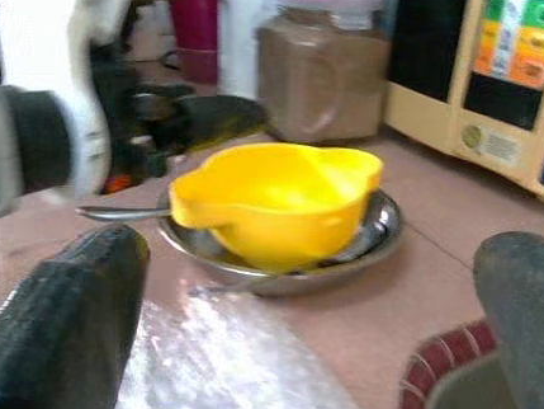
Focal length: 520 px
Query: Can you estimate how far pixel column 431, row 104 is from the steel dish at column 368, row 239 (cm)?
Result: 20.1 cm
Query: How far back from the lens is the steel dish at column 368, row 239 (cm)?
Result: 33.0 cm
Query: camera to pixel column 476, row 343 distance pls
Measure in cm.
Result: 27.7 cm
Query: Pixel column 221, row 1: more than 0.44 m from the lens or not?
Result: yes
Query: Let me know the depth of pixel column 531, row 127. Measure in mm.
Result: 388 mm
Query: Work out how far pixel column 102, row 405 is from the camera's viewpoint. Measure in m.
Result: 0.074 m
